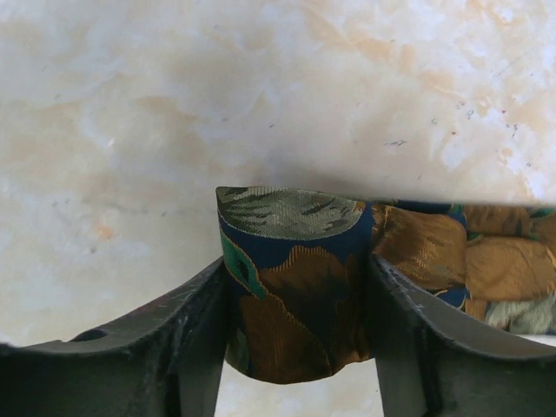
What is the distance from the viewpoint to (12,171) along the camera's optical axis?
13.9 centimetres

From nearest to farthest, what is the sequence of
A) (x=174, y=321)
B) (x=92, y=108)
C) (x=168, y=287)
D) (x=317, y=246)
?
(x=174, y=321)
(x=317, y=246)
(x=92, y=108)
(x=168, y=287)

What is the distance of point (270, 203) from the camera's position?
0.406 feet

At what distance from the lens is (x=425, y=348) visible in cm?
7.4

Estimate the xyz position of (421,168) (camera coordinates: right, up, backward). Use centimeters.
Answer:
(6.7, 1.9, -17.0)

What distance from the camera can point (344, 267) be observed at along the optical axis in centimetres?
11.8

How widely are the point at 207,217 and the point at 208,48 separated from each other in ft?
0.21

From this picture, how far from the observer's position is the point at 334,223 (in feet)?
0.39

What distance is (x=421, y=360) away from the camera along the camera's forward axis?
7.6 cm

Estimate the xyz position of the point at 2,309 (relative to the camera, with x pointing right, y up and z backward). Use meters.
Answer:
(-0.103, -0.038, -0.149)

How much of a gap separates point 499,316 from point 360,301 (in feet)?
0.33

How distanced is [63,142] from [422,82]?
0.14 meters

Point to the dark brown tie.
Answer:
(298, 269)

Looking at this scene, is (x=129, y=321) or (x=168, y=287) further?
(x=168, y=287)

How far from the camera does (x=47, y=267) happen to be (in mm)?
149

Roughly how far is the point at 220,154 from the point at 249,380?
0.11 m

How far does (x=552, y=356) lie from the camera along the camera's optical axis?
3.9 centimetres

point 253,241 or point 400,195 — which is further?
point 400,195
